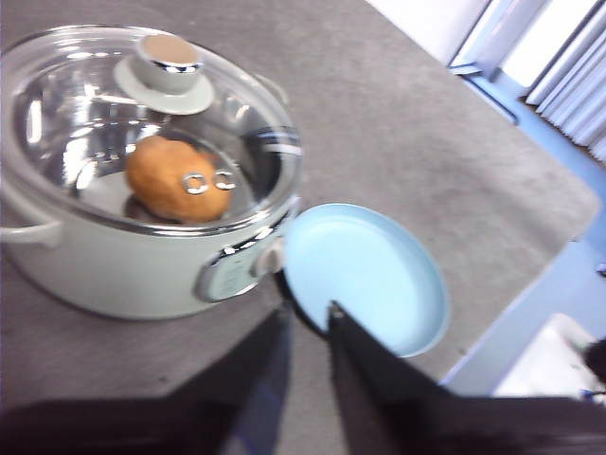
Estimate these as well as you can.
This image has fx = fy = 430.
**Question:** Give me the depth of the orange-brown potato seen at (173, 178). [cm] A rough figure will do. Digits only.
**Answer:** 36

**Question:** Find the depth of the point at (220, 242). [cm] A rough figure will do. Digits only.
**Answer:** 30

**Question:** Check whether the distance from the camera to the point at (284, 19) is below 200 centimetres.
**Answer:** yes

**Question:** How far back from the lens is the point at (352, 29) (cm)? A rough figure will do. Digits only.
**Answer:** 95

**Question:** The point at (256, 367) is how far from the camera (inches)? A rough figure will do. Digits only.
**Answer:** 4

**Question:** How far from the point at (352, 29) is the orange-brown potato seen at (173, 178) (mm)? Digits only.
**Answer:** 746

